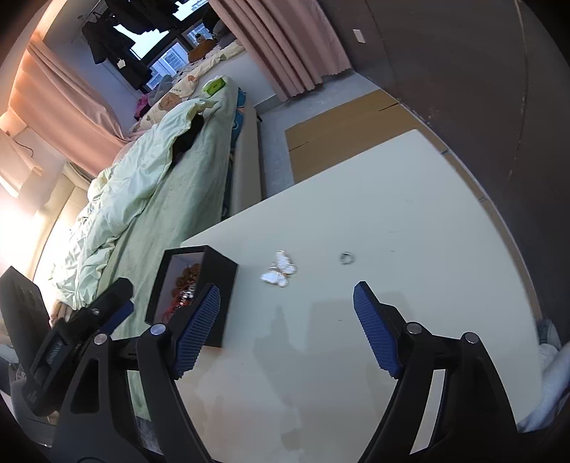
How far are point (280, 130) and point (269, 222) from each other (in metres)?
1.232

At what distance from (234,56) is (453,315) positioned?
70.48 inches

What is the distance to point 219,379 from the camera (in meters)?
0.214

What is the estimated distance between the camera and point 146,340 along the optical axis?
0.061 m

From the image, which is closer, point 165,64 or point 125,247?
point 125,247

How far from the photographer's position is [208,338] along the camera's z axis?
22.4 centimetres

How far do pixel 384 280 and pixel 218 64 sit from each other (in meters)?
1.750

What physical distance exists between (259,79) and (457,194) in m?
1.679

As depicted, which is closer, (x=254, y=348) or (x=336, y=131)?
(x=254, y=348)

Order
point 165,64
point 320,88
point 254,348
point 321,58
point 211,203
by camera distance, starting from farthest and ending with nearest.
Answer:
point 165,64, point 320,88, point 321,58, point 211,203, point 254,348

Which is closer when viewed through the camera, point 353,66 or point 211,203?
point 211,203

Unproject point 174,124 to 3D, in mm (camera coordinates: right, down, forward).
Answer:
(-422, -395, 691)

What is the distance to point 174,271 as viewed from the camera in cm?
30.4

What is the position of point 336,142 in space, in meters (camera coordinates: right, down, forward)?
(0.254, -0.426, 1.016)

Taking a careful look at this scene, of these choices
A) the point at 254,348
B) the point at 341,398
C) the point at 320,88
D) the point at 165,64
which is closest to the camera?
the point at 341,398

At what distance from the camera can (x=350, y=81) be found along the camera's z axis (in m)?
1.283

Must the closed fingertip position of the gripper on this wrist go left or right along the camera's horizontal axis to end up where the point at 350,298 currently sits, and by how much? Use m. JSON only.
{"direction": "right", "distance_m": 0.061}

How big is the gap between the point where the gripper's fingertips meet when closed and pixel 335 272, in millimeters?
103

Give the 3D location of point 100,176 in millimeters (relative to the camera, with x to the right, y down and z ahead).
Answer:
(-1322, -371, 1117)

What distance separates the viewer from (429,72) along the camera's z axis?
509mm

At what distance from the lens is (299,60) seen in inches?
46.53

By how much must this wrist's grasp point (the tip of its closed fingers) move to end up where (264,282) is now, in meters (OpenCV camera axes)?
(-0.027, 0.029, 0.128)

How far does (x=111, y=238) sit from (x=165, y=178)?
1.211 ft

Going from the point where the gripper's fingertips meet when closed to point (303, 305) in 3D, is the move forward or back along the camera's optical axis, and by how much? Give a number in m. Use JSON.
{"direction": "forward", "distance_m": 0.089}

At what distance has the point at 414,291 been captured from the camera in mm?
167

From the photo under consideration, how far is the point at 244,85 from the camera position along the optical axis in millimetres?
1415

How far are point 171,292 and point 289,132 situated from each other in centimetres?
122.4
